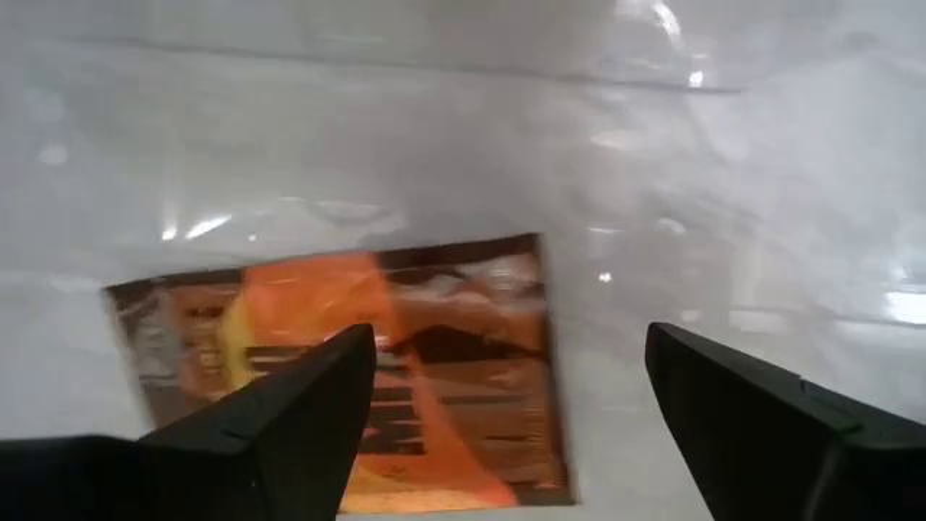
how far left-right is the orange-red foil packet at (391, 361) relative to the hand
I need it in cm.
3.3 to the left
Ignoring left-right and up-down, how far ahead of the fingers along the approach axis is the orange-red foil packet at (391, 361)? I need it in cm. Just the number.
2.2
